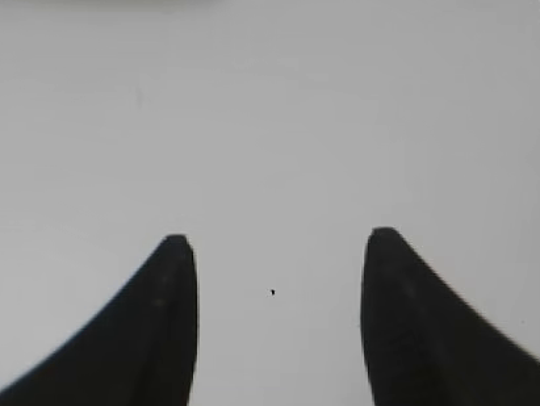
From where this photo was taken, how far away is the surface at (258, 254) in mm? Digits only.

373

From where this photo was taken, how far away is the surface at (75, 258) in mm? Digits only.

366

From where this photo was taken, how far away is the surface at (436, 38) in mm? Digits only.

482

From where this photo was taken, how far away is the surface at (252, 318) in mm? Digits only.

353

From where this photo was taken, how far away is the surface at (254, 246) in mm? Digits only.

376

